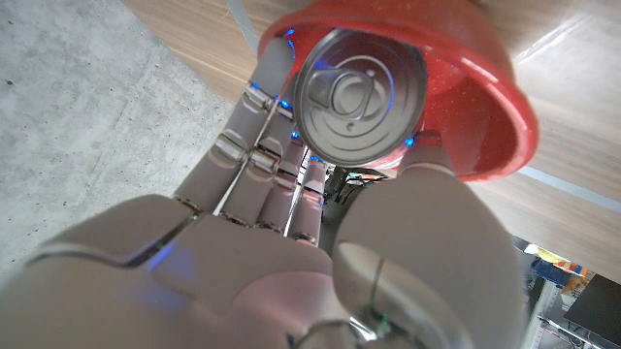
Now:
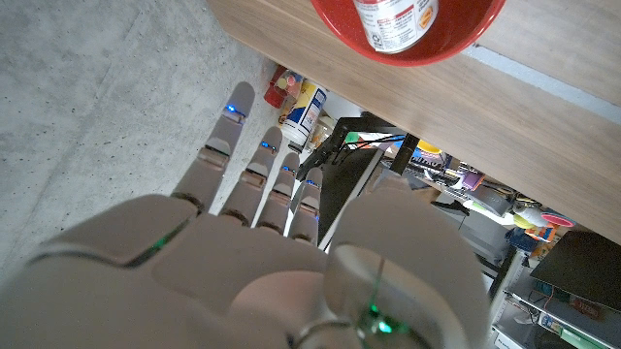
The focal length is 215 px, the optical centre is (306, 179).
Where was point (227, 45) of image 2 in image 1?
[222, 103]
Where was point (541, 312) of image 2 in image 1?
[585, 343]
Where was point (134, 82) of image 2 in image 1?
[126, 162]
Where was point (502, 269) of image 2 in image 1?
[533, 293]
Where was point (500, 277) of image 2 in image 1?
[532, 302]
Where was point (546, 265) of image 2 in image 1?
[582, 306]
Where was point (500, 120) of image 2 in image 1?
[500, 194]
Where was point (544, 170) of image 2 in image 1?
[560, 236]
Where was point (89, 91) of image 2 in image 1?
[80, 182]
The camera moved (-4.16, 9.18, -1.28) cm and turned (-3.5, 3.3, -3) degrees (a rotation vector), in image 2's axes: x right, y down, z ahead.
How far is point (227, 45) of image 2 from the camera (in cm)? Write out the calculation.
In image 1: (222, 103)
Lens distortion: small, but non-square pixels can throw off triangulation
Estimated depth ≈ 56.6 cm
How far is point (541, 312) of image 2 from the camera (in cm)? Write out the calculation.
In image 1: (585, 343)
Lens distortion: small, but non-square pixels can throw off triangulation
Estimated depth ≈ 161.8 cm
